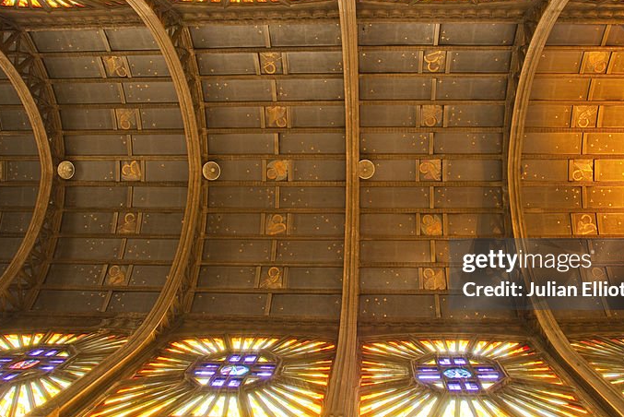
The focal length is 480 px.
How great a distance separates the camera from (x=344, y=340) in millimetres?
12434

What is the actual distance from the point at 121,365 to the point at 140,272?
3.60m

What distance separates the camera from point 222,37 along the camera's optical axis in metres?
13.4

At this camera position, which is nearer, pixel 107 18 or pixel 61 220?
pixel 107 18

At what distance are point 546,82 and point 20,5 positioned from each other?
14.4 m

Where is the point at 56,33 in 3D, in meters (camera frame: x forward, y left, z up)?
(13.79, 7.10, 4.92)

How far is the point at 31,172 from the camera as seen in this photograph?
52.3 feet

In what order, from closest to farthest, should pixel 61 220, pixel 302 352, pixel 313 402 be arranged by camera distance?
pixel 313 402, pixel 302 352, pixel 61 220

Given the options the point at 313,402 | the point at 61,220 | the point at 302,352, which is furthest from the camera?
the point at 61,220

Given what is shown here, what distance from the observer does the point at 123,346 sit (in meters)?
12.7

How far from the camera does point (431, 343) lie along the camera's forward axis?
43.1 ft

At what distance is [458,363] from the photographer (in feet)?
39.5

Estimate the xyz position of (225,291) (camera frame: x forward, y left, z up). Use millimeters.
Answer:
(14833, 2527, -2441)

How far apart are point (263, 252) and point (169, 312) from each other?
10.0 feet

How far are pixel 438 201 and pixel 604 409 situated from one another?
666cm

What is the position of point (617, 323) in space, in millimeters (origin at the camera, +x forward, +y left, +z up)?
(13155, -8664, -3256)

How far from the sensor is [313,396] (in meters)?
11.0

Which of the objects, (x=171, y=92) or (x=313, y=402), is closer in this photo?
(x=313, y=402)

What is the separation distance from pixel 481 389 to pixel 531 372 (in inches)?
64.7

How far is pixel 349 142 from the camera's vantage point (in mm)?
13635

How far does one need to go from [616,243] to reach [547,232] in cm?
200

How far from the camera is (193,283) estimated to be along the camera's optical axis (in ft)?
48.8
